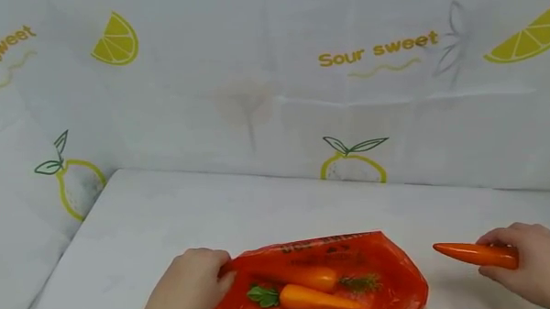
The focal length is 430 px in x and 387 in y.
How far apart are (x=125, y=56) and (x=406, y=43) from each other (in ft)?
1.417

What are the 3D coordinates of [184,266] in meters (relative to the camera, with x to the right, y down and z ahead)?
(-0.120, 0.163, 0.572)

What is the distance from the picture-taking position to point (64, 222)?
812 mm

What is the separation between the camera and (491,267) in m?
0.579

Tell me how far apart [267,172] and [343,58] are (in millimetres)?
356

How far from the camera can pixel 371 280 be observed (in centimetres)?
68.9

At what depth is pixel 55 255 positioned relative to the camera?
78.1 centimetres

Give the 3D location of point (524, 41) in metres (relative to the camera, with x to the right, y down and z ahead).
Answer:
(0.353, -0.178, 0.601)

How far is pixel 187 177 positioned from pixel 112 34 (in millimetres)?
384

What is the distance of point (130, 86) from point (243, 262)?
383 mm

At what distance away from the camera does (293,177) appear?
2.933 ft

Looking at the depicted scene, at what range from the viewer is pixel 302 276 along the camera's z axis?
700 millimetres

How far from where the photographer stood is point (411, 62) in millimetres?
624

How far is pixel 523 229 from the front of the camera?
58.1 centimetres

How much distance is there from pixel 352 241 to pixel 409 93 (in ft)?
0.896

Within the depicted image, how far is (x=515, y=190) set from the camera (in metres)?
0.864

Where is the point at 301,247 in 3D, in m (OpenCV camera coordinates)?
(0.039, 0.153, 0.640)
